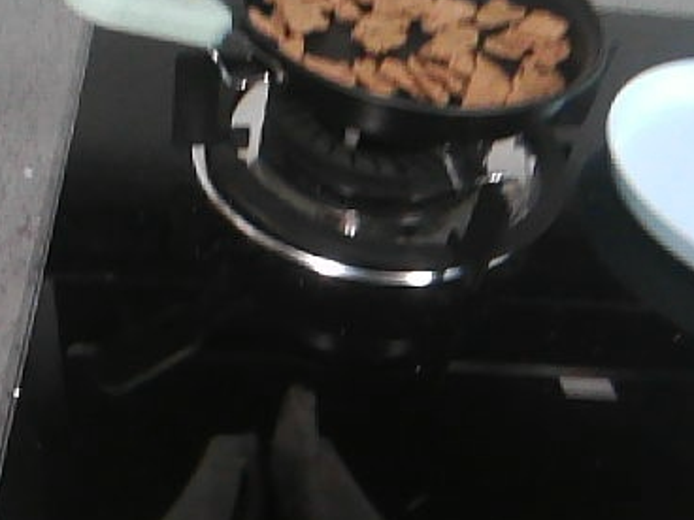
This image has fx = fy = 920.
how far away is the spot at pixel column 677, row 72 from the camera in this shot
Answer in centimetres.
51.7 centimeters.
Which has the lower depth value, the spot at pixel column 197, row 215 or the spot at pixel column 530, row 502?
The spot at pixel column 530, row 502.
Not the pixel distance, the real one: how far is the spot at pixel column 677, row 72 from the spot at pixel column 313, row 304? Answer in centimetres.
25.9 centimeters.
What distance separates the spot at pixel column 670, row 61 from the camera? Answer in centimetres.
57.2 centimeters.
i need the depth for the spot at pixel column 61, row 253
Answer in centimetres.
38.8 centimeters.
Depth to the spot at pixel column 287, row 270, please. Answer in centimetres.
39.9 centimeters.
What depth does the camera see the spot at pixel column 313, row 304 at? Answer in centimetres.
38.8 centimeters.
If I drew a straight line from the spot at pixel column 287, row 270 to the spot at pixel column 197, row 215, how long would it be? Answer in centimetres.
5.2 centimeters.
